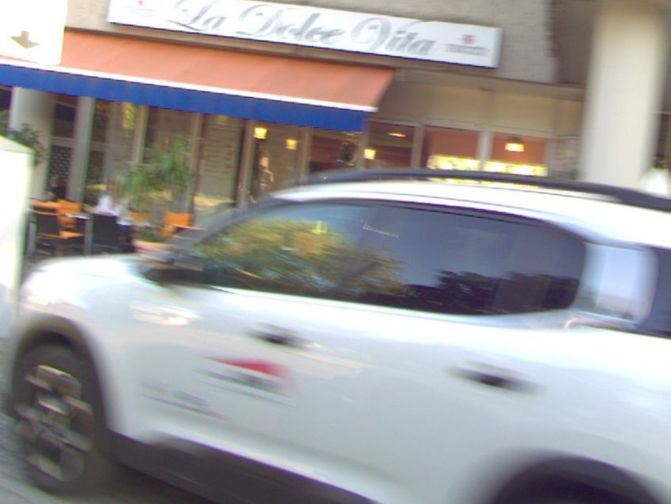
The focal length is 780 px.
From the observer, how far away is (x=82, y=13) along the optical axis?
1326 centimetres

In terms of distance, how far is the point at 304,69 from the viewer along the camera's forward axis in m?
12.3

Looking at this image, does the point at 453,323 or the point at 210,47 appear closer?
the point at 453,323

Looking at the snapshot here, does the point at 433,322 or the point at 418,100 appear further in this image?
the point at 418,100

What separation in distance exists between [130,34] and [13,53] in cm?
598

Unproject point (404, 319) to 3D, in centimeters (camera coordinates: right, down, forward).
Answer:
(25, 24, 286)

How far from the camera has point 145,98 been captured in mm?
11893

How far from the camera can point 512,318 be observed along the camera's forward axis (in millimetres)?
2577

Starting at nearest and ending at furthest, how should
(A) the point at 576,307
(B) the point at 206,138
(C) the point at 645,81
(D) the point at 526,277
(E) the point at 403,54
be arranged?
(A) the point at 576,307 < (D) the point at 526,277 < (C) the point at 645,81 < (E) the point at 403,54 < (B) the point at 206,138

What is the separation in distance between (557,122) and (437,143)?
296 centimetres

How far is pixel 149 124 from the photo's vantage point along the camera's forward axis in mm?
17326

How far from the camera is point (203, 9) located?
12.6 metres

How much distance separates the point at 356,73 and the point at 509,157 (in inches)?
144

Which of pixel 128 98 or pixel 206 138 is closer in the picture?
pixel 128 98

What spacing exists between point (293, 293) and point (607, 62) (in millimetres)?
4482

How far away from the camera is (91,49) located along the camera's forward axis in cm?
1312

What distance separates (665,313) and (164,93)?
1033cm

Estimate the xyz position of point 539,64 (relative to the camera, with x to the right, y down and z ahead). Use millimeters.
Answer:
(3015, -2677, 11257)

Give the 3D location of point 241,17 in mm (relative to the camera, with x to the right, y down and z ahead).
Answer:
(-1363, -3444, 12460)

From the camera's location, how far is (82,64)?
41.3 ft

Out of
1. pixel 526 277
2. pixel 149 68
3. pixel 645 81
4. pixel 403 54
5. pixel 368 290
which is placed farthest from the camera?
pixel 149 68

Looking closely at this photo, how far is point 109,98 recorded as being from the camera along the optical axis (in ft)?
39.5

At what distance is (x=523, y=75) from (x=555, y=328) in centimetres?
945
